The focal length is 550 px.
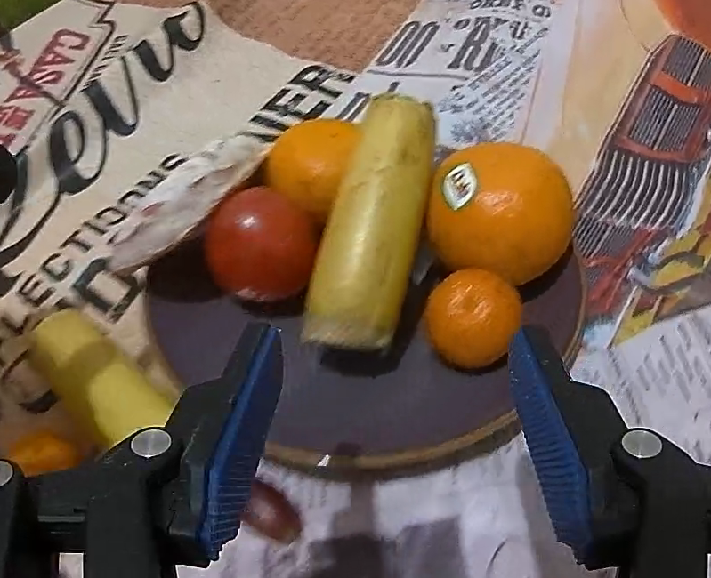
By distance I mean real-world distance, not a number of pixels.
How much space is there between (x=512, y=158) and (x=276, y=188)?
0.107 meters

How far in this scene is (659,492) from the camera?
0.066 m

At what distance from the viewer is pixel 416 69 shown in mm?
347

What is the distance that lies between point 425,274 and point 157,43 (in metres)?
0.272

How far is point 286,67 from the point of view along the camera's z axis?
0.371 metres

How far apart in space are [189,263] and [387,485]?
132mm

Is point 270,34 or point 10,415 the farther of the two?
point 270,34

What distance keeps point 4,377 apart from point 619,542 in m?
0.270

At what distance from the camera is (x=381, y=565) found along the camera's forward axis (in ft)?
0.575

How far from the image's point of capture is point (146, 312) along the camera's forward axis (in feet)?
0.729

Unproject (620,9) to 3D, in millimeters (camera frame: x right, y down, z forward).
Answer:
(190, -196, 323)

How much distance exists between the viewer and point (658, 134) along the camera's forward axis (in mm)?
275

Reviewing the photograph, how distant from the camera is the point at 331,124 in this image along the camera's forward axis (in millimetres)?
254

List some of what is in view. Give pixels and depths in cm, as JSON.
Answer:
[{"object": "round dark plate", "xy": [373, 408], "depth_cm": 20.4}, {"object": "sticker", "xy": [460, 187], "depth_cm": 21.2}, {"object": "red tomato", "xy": [259, 244], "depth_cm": 21.6}, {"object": "small mandarin", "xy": [472, 317], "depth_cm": 19.9}]

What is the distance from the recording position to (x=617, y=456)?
0.074 meters

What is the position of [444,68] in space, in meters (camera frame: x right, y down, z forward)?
(0.058, -0.144, 0.339)

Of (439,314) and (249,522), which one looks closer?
(249,522)

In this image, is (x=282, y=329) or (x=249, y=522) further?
(x=282, y=329)
